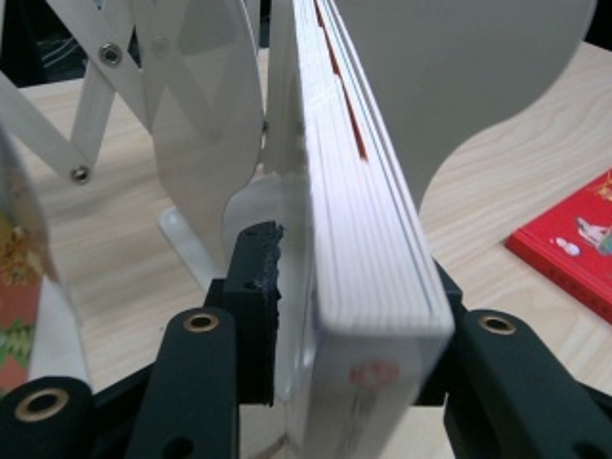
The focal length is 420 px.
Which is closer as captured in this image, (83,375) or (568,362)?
(83,375)

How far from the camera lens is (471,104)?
0.147 meters

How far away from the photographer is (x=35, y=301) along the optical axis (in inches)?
7.09

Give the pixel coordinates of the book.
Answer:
(366, 238)

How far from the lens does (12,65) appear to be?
130.8 centimetres

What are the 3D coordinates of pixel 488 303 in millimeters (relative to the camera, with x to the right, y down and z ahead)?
(95, 39, 222)

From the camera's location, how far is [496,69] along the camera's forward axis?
0.458ft

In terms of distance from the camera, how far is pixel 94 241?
216 mm

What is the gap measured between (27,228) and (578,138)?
16.37 inches

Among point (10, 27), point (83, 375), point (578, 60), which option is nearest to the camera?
point (83, 375)

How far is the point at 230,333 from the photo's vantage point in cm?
6.8

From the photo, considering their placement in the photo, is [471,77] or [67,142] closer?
[471,77]

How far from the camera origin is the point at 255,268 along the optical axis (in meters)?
0.086

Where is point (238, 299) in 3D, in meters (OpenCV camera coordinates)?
(-0.013, 0.013, 0.077)

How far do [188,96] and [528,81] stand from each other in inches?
4.65

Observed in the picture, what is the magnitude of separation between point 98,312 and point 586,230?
277 millimetres

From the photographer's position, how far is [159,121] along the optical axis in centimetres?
18.6
